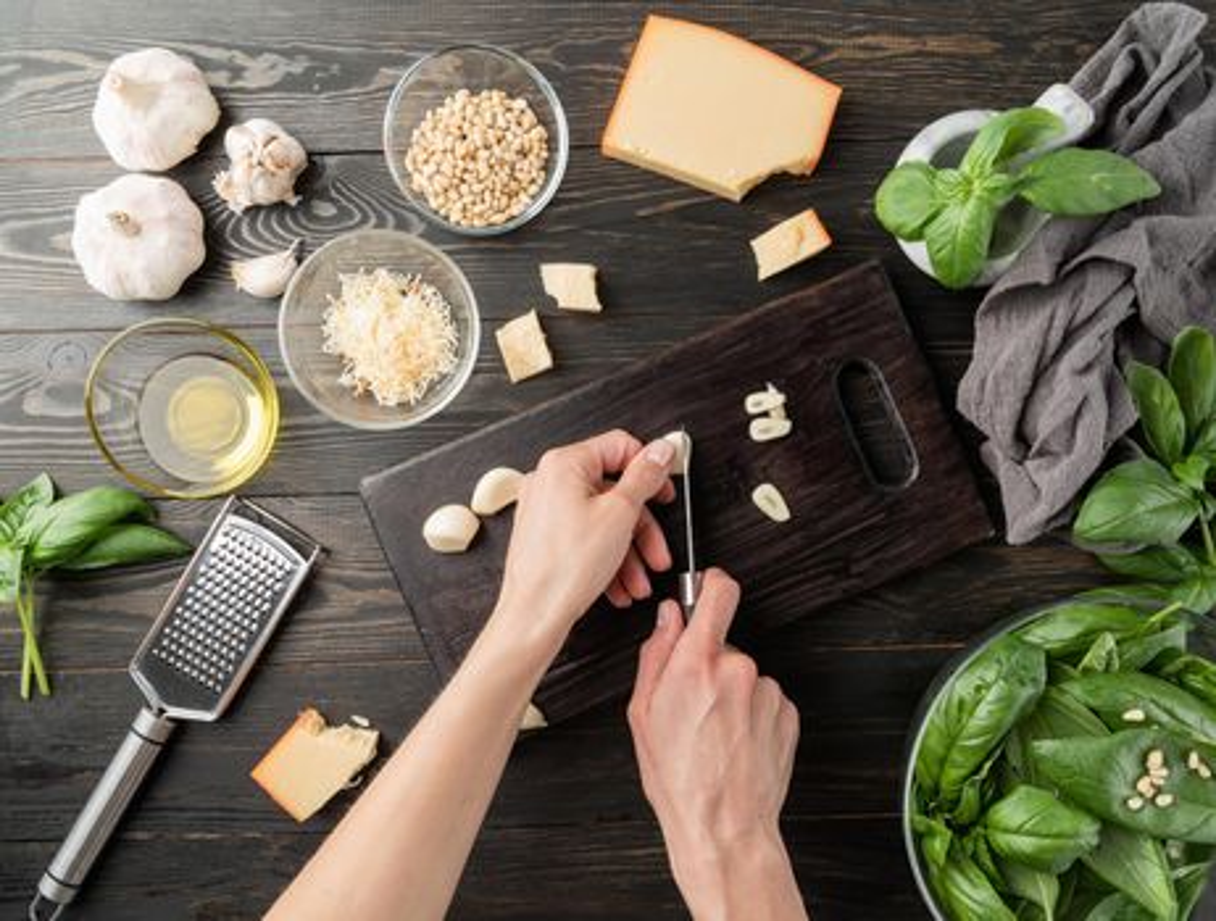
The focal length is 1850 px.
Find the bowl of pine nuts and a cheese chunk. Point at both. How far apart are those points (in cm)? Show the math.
Bowl of pine nuts: pixel (475, 140), depth ≈ 95.9 cm
Cheese chunk: pixel (717, 109), depth ≈ 95.8 cm
Gap in the image plane ≈ 12.7 cm
Depth gap = 95.9 - 95.8 = 0.1 cm
Straight-line distance = √(gap in the image plane² + depth gap²) = √(12.7² + 0.1²) = 12.7 cm
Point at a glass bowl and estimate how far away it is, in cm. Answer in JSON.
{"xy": [317, 303], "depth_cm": 95.8}
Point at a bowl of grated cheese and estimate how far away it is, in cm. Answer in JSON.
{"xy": [380, 330], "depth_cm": 93.9}
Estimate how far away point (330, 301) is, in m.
0.959
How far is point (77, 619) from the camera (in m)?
0.966
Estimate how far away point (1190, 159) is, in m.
0.898
